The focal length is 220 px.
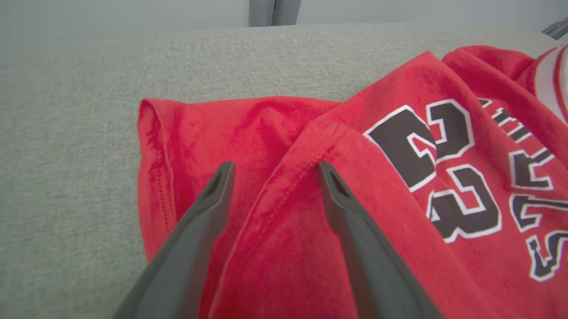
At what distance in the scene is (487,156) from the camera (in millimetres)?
138

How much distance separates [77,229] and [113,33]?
469mm

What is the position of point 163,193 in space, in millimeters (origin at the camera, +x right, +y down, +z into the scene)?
(-63, 21, 115)

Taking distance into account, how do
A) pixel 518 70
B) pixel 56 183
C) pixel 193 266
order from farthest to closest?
pixel 518 70 > pixel 56 183 > pixel 193 266

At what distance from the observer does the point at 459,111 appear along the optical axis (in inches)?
5.66

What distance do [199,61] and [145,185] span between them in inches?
4.24

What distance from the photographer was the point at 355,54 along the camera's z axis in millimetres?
202

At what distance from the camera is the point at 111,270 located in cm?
10.4

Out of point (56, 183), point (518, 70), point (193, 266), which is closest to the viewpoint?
point (193, 266)

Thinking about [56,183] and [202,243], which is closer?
[202,243]

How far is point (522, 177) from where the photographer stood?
129 millimetres

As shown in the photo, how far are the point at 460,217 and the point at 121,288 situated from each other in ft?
0.615

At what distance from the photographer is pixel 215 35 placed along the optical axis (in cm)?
19.4

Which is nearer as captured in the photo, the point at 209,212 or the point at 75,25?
the point at 209,212

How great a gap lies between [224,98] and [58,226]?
0.386 ft

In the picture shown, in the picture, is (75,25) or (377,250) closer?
(377,250)

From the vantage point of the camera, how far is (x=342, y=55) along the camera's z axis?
0.198 m

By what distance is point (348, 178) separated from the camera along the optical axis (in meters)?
0.112

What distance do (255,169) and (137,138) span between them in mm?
76

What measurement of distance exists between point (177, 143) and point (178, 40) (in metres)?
0.112

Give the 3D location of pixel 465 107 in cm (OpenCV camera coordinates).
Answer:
(12.2, -3.2, 14.2)

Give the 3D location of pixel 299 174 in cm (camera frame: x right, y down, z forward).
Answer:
(0.9, 1.0, 11.1)

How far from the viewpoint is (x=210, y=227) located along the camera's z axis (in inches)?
2.86
